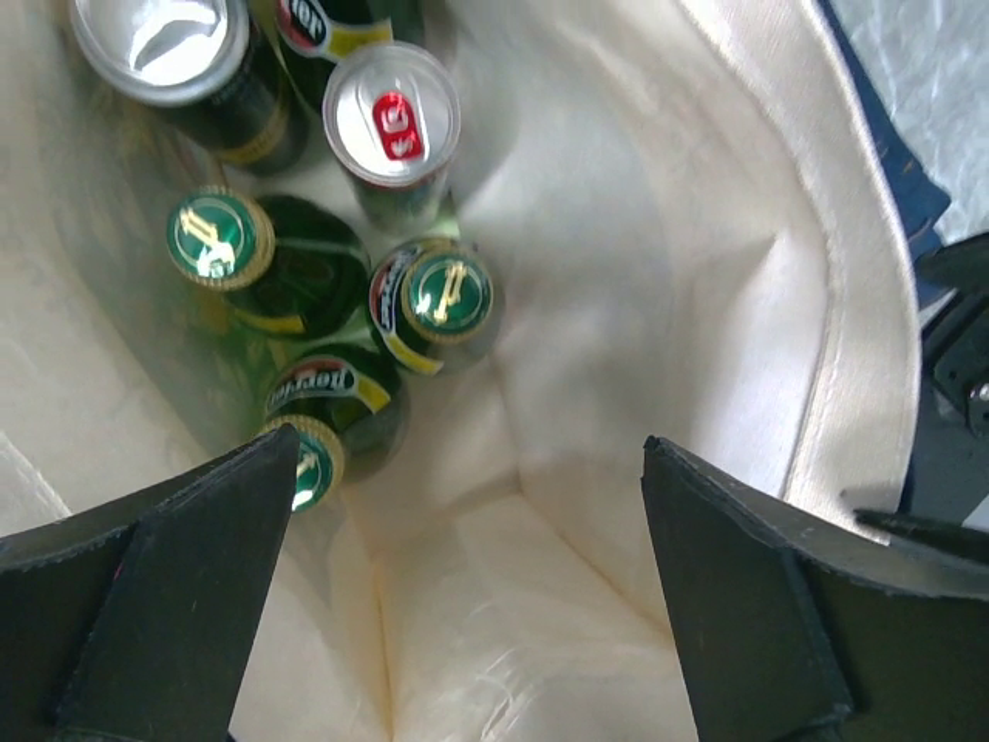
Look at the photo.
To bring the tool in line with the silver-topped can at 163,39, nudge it left.
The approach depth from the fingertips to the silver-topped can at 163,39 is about 13.0 cm.
